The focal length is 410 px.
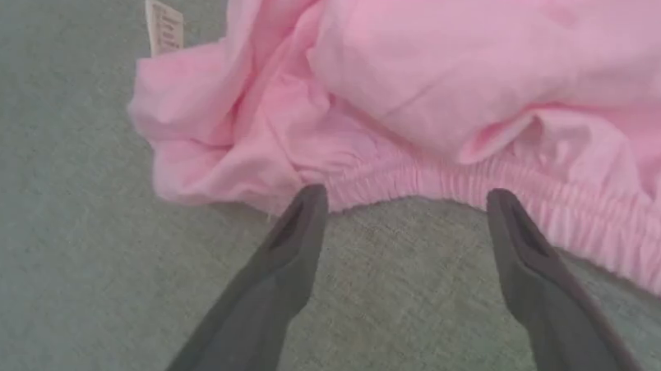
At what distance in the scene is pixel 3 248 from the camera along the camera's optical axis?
0.201 meters

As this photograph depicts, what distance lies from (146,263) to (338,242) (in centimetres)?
8.0

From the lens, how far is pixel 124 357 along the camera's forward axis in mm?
166

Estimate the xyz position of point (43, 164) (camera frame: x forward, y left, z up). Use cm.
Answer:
(20.7, 13.3, 1.0)

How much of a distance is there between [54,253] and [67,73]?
0.292 ft

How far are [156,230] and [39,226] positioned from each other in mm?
60

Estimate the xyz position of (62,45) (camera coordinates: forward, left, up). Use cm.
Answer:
(22.2, 13.7, 7.3)

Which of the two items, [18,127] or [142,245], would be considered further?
[18,127]

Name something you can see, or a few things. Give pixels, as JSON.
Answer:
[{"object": "label", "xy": [163, 25]}]

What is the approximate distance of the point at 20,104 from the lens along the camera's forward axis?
0.726 feet

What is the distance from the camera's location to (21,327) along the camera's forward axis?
0.611ft

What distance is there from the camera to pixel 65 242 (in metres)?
0.191

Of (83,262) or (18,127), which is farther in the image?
(18,127)

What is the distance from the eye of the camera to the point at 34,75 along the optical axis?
0.735ft

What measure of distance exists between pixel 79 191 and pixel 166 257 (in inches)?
2.25

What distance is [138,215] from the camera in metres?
0.183

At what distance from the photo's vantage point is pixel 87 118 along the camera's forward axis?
0.669 feet

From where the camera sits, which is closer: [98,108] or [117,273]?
[117,273]
